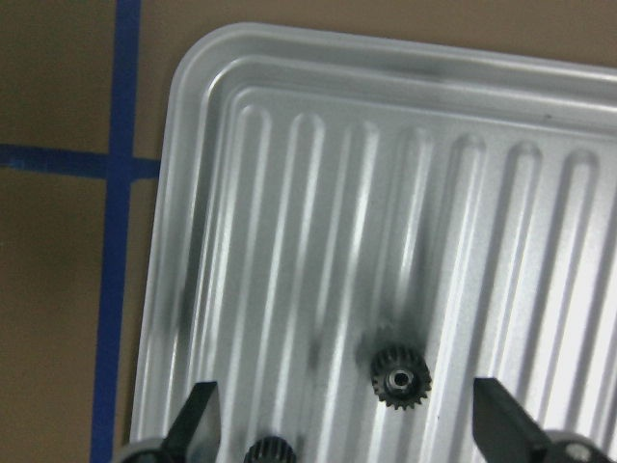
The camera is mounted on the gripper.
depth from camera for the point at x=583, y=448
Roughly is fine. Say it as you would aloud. ten centimetres
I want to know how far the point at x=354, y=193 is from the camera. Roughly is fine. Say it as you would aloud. seventeen centimetres
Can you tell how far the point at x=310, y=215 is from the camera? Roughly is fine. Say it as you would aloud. seventeen centimetres
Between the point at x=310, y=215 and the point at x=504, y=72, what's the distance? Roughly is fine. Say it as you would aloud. nine centimetres
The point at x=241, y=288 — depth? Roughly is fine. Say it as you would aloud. eighteen centimetres
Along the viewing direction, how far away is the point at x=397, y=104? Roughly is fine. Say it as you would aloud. seventeen centimetres
